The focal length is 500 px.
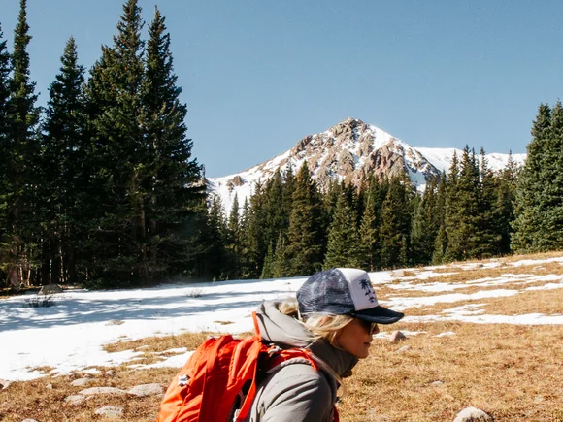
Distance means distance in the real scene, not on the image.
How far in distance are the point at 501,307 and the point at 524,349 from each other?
510cm

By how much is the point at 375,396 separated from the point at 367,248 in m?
58.9

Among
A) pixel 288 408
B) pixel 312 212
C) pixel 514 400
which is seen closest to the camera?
pixel 288 408

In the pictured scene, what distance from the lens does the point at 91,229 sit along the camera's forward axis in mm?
27702

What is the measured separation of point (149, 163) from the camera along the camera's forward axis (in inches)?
1093

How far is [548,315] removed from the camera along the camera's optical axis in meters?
12.6

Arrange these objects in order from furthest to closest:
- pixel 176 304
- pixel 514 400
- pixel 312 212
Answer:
pixel 312 212 > pixel 176 304 > pixel 514 400

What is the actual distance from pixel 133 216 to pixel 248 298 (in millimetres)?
10942

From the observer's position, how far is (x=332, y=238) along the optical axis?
67.9 meters

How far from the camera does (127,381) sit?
32.5 feet

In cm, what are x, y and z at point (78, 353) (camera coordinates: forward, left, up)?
(1257, 510, -360)

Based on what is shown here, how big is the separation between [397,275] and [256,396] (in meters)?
22.9

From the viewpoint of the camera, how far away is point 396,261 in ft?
225

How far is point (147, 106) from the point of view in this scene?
29.4m

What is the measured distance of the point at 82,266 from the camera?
36.2 meters

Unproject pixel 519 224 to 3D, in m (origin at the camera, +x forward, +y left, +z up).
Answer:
(42.79, -20.88, -1.23)

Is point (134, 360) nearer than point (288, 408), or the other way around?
point (288, 408)

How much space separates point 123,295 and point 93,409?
1481 centimetres

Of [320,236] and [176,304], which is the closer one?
[176,304]

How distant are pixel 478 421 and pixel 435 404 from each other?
96 cm

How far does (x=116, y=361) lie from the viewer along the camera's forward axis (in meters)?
11.6

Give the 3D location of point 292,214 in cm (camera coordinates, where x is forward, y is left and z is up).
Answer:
(6870, -162, -62)

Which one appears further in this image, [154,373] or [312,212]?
[312,212]
